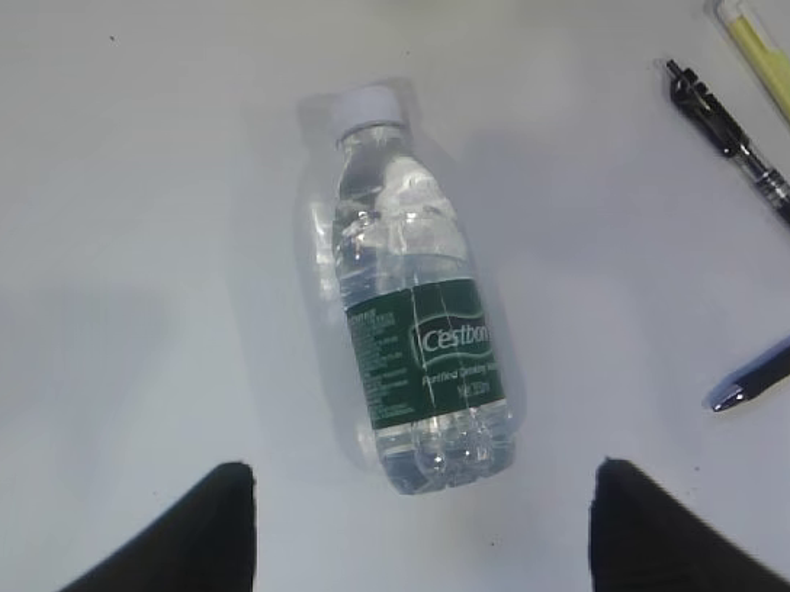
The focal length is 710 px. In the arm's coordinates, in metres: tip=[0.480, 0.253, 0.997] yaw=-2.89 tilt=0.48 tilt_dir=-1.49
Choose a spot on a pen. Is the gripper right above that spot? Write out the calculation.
Pen: at (696, 102)
Spot straight below the gripper: (381, 445)
Error right in the picture ≈ 0.158 m
Error up in the picture ≈ 0.168 m
Picture right, in the arm's axes = (cos(yaw), sin(yaw)) = (cos(-2.89), sin(-2.89)) = (-0.969, -0.249)
Picture up, in the arm's axes = (-sin(yaw), cos(yaw)) = (0.249, -0.969)
Move = error right × picture right + error up × picture up = 0.158 × (-0.969, -0.249) + 0.168 × (0.249, -0.969) = (-0.111, -0.202) m
Target = tip + move = (0.480, 0.253) + (-0.111, -0.202) = (0.369, 0.051) m
Length of the move = √((-0.111)² + (-0.202)²) = 0.230 m
Lined up (within 0.02 m)? 0.230 ≥ 0.02, so no
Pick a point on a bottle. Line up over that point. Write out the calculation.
Bottle: at (416, 318)
Spot straight below the gripper: (381, 445)
Error right in the picture ≈ 0.013 m
Error up in the picture ≈ 0.051 m
Picture right, in the arm's axes = (cos(yaw), sin(yaw)) = (cos(-2.89), sin(-2.89)) = (-0.969, -0.249)
Picture up, in the arm's axes = (-sin(yaw), cos(yaw)) = (0.249, -0.969)
Move = error right × picture right + error up × picture up = 0.013 × (-0.969, -0.249) + 0.051 × (0.249, -0.969) = (0.000, -0.053) m
Target = tip + move = (0.480, 0.253) + (0.000, -0.053) = (0.480, 0.200) m
Length of the move = √(0.000² + (-0.053)²) = 0.053 m
Lined up before the move (within 0.02 m)? 0.053 ≥ 0.02, so no
